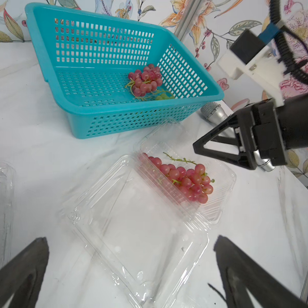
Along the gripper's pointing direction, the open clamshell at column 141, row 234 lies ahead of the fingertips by 119 millimetres.
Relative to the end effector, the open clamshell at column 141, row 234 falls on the right.
